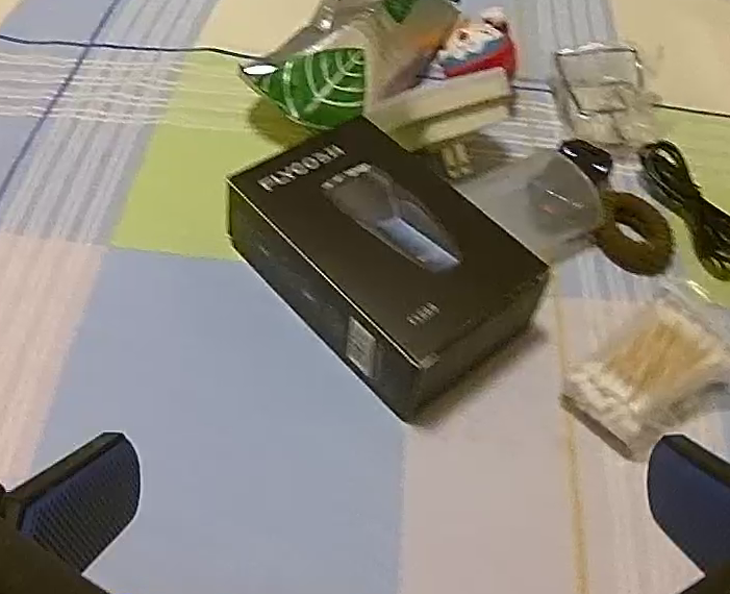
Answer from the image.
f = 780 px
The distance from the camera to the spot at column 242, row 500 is 29.5 cm.
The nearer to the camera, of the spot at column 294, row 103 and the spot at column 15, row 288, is the spot at column 15, row 288.
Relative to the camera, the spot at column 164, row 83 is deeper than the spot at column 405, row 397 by 14.7 cm.
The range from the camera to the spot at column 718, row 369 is 33.1 cm.
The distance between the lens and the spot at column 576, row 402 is 32.5 cm.
